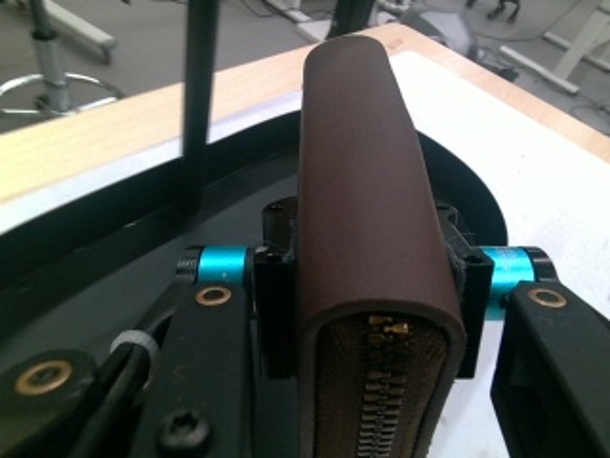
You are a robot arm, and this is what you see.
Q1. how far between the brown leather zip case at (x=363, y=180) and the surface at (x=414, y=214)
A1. about 1.4 cm

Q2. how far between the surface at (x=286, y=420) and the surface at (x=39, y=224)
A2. about 12.4 cm

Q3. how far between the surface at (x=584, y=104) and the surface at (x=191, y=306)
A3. about 258.5 cm

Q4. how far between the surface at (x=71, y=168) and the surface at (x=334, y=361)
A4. about 22.7 cm

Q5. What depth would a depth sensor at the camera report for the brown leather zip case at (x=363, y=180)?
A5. about 9.1 cm

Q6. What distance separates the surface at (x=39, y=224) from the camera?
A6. about 16.5 cm

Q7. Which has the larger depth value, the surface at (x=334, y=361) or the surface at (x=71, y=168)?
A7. the surface at (x=71, y=168)

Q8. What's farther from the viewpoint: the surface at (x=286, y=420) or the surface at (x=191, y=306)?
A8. the surface at (x=286, y=420)

